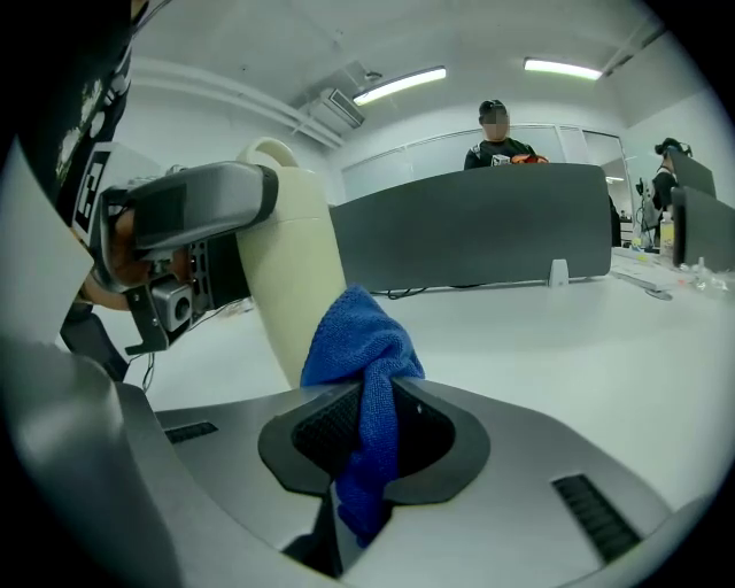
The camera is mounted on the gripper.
In terms of depth, which comes first from the camera: pixel (374,383) or pixel (389,142)? Answer: pixel (374,383)
I'm trying to tell which is farther from the camera, pixel (445,215) or pixel (341,232). Answer: pixel (341,232)
How far back from the lens is pixel (350,327) in centimetres? Digits only. Answer: 9.8
I'd like to know the distance between pixel (374,383) and pixel (515,364). (Unit: centimetres) Digits only. Answer: 16.3
Which has more distance from the camera: pixel (351,152) or pixel (515,364)? Answer: pixel (351,152)
